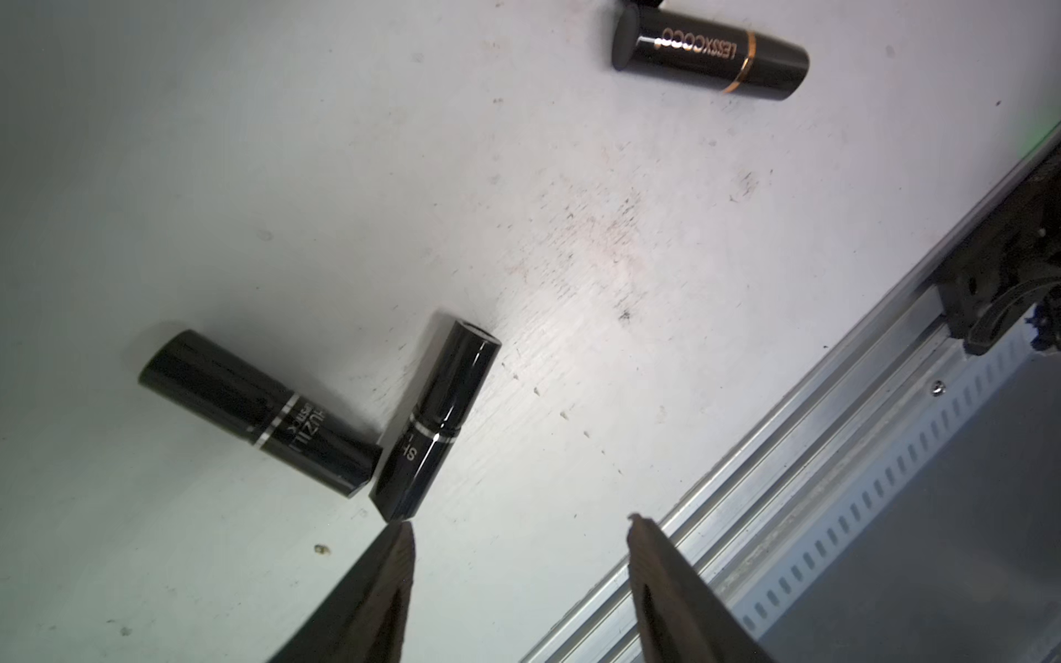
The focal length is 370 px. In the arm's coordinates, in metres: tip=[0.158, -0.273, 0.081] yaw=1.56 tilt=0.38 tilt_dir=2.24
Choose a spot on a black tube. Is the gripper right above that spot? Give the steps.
Black tube: at (436, 428)
Going straight down, the gripper lands at: (474, 411)
Offset right in the image ≈ -0.017 m
Offset up in the image ≈ 0.005 m, after correcting for the viewing angle (in raw pixels, the point is below the landing spot)
Image right, in the arm's axes = (cos(yaw), sin(yaw)) = (cos(1.56), sin(1.56)) = (0.011, 1.000)
Image up, in the arm's axes = (-sin(yaw), cos(yaw)) = (-1.000, 0.011)
Move = offset right · image right + offset up · image up = -0.017 · (0.011, 1.000) + 0.005 · (-1.000, 0.011) = (-0.005, -0.017) m
Goal = tip + move = (0.158, -0.273) + (-0.005, -0.017) = (0.153, -0.290) m
Length of the move = √((-0.005)² + (-0.017)²) = 0.018 m
Lined up (within 0.02 m)? 0.018 < 0.02, so yes
